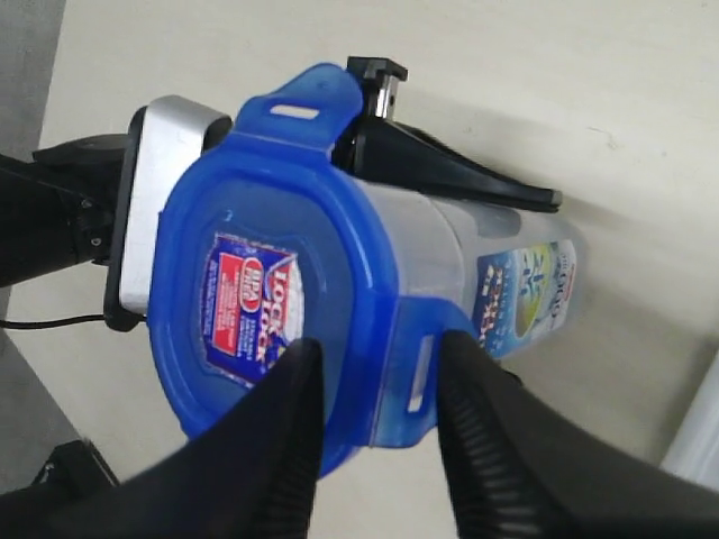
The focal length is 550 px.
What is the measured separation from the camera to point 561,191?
266mm

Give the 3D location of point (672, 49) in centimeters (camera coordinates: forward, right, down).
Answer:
(23.8, 13.4, -8.5)

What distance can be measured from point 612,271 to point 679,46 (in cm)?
9.9

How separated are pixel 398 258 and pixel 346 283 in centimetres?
1.1

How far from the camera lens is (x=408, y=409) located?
111 mm

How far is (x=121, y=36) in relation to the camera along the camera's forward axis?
19.45 inches

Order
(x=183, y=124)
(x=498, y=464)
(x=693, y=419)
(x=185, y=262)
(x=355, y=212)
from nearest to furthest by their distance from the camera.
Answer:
(x=498, y=464), (x=355, y=212), (x=185, y=262), (x=183, y=124), (x=693, y=419)

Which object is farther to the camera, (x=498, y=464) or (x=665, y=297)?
(x=665, y=297)

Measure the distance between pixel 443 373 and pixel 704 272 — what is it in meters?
0.178

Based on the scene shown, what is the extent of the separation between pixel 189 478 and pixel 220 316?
7.0 centimetres

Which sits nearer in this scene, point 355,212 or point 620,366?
point 355,212

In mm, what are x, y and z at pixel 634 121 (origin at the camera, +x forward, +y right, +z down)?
(247, 122, -56)

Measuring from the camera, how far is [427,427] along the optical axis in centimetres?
11.7

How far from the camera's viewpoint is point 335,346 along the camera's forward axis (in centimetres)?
11.1

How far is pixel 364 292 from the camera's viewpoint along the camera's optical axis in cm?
10.6

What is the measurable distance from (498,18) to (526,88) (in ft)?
0.134

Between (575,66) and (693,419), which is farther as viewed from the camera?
(575,66)

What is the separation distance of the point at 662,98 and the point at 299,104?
7.17 inches

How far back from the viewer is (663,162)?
240mm

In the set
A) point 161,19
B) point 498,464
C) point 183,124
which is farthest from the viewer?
point 161,19

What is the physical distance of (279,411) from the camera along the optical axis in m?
0.083

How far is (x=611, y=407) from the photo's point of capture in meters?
0.253

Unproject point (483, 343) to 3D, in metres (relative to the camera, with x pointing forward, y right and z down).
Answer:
(0.157, 0.035, 0.027)
